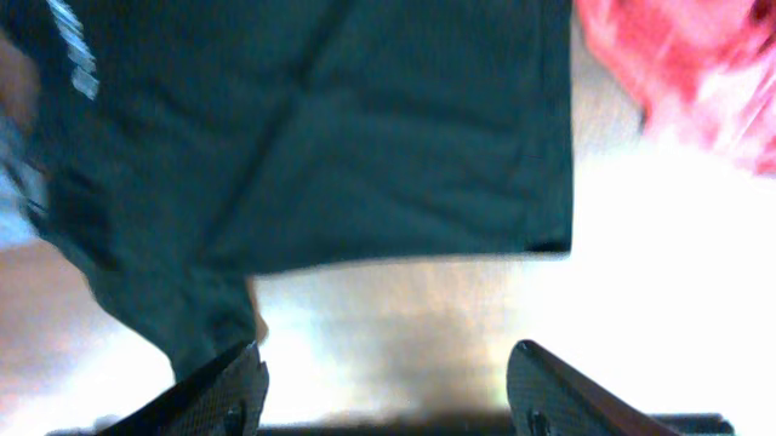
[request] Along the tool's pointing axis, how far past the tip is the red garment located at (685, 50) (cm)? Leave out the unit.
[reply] 20.4
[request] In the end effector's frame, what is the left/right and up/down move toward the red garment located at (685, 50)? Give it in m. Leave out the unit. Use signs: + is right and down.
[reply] 0.194, -0.065
